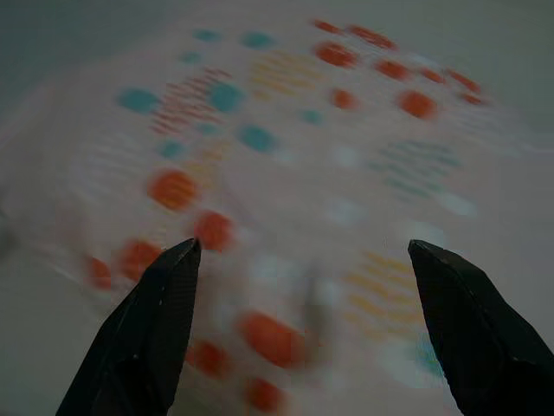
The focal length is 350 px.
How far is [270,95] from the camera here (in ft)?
0.917

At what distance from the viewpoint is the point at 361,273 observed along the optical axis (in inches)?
8.67

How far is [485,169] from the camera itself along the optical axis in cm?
26.3

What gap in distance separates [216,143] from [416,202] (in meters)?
0.149

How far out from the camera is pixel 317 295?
215 mm

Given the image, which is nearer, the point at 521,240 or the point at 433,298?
the point at 433,298

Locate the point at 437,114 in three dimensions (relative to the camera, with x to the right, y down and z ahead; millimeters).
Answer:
(131, -72, 286)

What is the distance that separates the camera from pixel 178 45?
0.319 meters

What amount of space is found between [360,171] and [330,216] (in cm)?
4.3

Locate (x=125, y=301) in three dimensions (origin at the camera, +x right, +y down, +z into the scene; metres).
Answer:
(-0.034, 0.022, 0.079)

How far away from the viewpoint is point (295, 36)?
1.047 feet

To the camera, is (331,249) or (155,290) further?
(331,249)

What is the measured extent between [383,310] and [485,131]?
0.176 metres

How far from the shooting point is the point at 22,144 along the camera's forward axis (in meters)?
0.305

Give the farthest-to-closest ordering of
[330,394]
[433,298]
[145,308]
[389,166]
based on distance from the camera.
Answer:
[389,166] > [330,394] > [433,298] > [145,308]

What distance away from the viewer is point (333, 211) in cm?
23.7

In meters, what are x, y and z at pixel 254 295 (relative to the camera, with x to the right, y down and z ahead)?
(-0.014, 0.057, 0.217)

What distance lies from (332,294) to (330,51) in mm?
212

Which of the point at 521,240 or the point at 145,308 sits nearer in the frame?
the point at 145,308

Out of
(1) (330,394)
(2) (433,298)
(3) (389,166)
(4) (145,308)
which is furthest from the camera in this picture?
(3) (389,166)

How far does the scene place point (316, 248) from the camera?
227 millimetres

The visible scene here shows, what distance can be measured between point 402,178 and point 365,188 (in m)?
0.030

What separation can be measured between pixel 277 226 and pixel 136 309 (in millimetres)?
161
